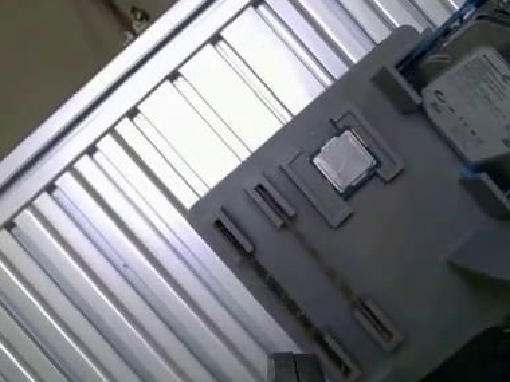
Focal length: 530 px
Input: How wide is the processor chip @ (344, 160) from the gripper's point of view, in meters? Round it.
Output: 0.03 meters.
